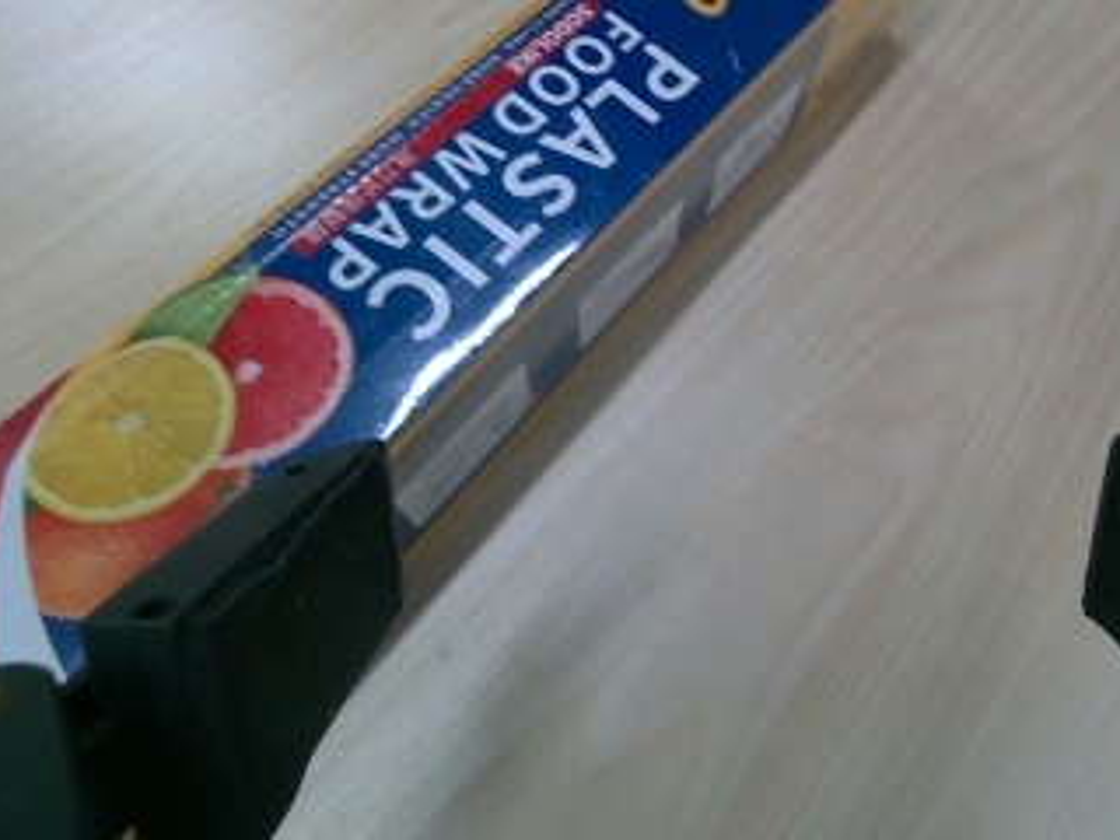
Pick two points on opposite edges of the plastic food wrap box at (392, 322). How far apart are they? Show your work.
Actual size ≈ 6.1 cm
Edge pixels: (294, 197), (491, 447)
Size in the image = √((491 − 294)² + (447 − 197)²) = 318 px
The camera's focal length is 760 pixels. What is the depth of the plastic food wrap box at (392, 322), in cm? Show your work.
Distance = focal length × actual size ÷ size in the image = 760 × 6.1 ÷ 318 = 14.6 cm
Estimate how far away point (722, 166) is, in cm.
18.7
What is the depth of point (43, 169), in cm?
19.6
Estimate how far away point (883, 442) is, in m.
0.190
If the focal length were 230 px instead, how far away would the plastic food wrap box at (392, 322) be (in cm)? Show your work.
Distance = focal length × actual size ÷ size in the image = 230 × 6.1 ÷ 318 = 4.4 cm
